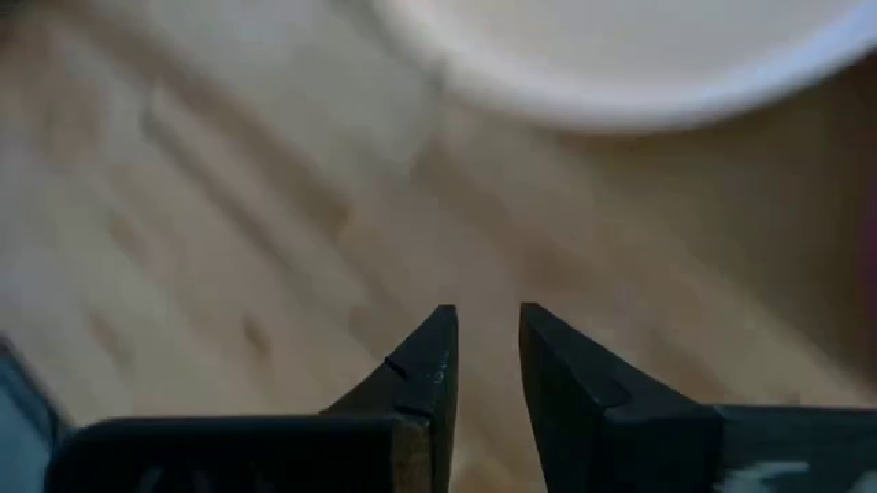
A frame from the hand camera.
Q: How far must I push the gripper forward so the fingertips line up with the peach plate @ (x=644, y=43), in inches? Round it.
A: 8 in ahead.
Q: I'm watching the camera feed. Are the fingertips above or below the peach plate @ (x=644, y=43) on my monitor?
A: The fingertips appear below the peach plate @ (x=644, y=43) in the image.
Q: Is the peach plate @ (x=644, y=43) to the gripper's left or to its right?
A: Right, no doubt.
